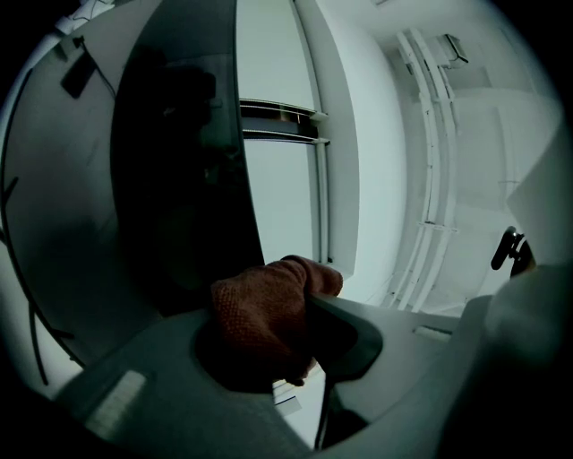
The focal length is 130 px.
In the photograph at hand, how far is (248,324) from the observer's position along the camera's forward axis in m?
0.073

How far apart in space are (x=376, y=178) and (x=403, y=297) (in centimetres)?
158.3

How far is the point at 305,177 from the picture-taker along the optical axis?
66.1 cm

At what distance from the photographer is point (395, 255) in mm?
1221

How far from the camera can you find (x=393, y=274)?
4.633 feet

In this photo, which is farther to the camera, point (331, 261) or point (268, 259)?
point (331, 261)

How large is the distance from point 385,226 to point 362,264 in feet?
1.178

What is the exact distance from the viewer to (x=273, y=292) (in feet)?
0.301

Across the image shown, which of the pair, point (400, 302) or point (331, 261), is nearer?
point (331, 261)

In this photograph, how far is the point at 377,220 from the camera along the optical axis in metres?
0.749

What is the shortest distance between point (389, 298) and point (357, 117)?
2107 millimetres

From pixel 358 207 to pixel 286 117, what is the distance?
56.6 cm

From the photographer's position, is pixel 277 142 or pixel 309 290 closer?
pixel 309 290

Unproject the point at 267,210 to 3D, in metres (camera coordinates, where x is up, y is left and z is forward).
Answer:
(0.076, 0.086, 0.598)

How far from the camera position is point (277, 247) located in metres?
0.671

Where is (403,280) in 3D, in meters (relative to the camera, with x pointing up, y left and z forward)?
(-0.635, -1.397, 1.250)

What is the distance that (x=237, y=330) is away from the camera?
7.1 cm
